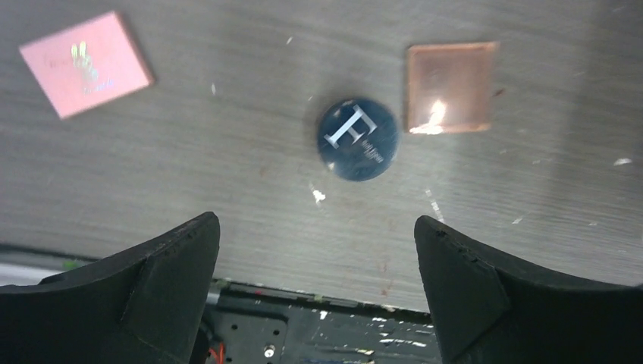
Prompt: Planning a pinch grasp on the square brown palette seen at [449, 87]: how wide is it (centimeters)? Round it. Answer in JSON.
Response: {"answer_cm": 7}

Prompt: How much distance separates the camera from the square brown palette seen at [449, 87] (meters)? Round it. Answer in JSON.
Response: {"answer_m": 0.26}

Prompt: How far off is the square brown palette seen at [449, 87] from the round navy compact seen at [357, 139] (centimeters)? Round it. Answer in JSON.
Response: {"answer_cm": 9}

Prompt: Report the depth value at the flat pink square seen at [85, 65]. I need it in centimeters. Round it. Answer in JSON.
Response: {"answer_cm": 23}

